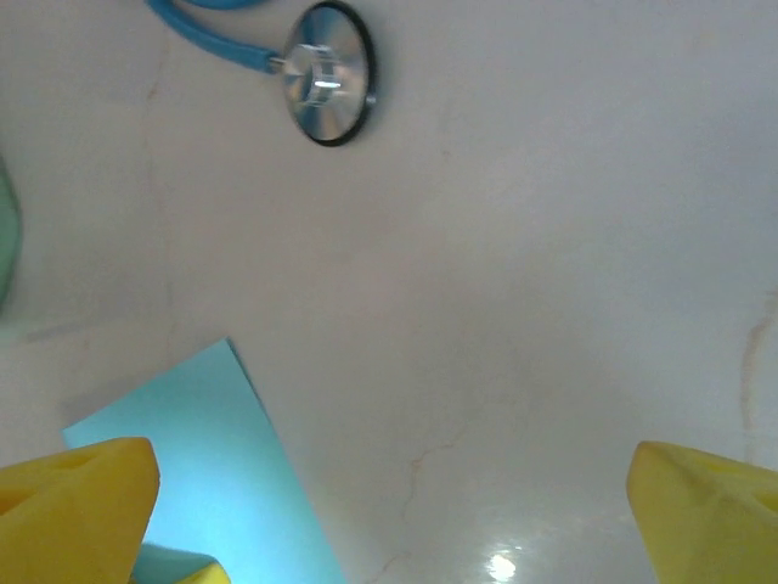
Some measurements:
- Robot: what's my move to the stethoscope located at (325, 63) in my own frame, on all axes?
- Left: 2.2 centimetres; up: 6.9 centimetres; forward: 10.1 centimetres.
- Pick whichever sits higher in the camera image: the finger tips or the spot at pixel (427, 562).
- The finger tips.
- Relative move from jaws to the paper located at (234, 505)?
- Left: 9.0 centimetres; down: 15.9 centimetres; forward: 11.8 centimetres.
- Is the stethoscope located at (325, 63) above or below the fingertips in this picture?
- Above.
